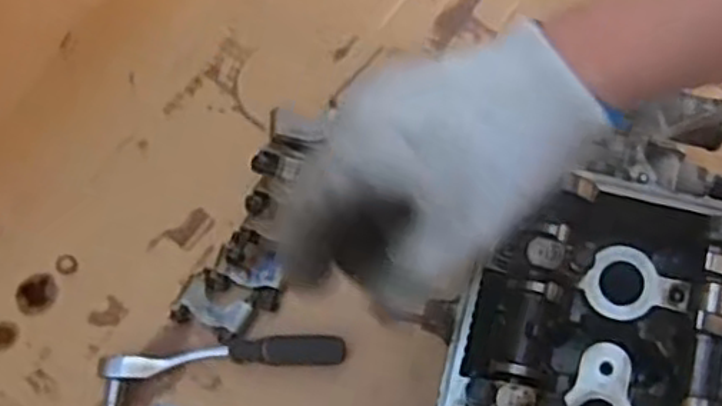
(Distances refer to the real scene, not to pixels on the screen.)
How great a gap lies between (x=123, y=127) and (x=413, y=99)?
35.3 cm

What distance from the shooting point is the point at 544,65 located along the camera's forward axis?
1.093 feet

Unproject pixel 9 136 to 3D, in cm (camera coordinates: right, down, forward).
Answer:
(-24.4, -4.5, 66.5)

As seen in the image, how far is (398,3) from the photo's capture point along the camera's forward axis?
64.8 cm

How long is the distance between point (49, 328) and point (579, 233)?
0.35 metres

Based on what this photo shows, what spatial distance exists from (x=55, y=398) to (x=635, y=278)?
1.245ft

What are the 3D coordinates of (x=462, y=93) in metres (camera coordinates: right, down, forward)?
(0.040, -0.043, 0.338)

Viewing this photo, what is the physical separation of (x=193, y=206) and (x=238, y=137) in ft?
0.19

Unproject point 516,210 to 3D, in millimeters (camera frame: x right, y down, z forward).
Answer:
(63, 3, 339)

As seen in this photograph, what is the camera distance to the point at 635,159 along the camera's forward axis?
46.0cm

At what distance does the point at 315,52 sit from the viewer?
0.65 m

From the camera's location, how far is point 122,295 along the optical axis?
0.60 m

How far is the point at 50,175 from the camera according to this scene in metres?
0.65

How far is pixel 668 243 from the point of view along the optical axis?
494 mm

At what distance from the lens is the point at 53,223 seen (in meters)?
0.64

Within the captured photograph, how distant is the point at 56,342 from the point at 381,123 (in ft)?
1.16

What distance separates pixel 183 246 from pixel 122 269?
4.2cm

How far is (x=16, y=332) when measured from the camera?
0.61 metres
